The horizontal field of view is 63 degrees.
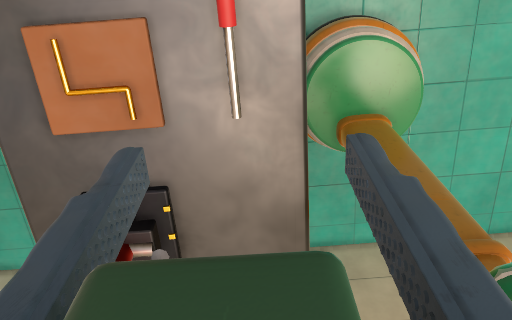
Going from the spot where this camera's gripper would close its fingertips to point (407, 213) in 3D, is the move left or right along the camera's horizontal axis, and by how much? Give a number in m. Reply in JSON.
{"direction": "right", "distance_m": 0.045}

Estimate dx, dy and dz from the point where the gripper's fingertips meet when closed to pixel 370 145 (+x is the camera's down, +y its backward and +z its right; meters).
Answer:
(-0.005, 0.017, 0.046)

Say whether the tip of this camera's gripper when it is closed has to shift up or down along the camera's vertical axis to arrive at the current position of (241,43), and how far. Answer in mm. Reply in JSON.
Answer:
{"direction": "up", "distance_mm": 135}

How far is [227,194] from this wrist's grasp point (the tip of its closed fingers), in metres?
0.405

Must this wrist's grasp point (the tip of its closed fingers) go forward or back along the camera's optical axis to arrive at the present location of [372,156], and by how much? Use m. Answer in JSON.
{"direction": "back", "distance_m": 0.025}

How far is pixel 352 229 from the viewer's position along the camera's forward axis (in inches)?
64.38

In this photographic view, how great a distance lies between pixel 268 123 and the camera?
1.727ft

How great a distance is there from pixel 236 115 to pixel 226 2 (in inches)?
5.17

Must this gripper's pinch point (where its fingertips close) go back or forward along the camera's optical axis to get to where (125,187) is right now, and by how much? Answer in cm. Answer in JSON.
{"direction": "back", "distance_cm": 2.9}

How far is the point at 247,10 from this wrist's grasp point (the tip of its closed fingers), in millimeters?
342

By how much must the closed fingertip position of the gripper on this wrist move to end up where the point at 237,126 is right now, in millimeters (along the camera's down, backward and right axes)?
(-42, -358, -19)

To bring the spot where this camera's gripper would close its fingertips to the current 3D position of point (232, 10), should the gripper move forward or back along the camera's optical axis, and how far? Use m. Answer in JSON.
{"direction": "forward", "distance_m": 0.281}

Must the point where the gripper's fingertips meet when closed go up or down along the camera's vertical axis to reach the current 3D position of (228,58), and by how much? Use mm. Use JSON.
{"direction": "up", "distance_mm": 116}

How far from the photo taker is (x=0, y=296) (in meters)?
0.092

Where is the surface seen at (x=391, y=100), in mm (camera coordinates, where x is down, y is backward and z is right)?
(-172, -1199, 392)

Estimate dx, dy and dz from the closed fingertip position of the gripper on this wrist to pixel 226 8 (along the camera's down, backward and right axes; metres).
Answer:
(-0.163, -0.277, -0.028)

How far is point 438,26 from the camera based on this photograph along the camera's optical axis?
4.289 feet

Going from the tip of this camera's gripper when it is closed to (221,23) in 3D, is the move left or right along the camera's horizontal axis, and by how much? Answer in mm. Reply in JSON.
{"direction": "left", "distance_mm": 34}
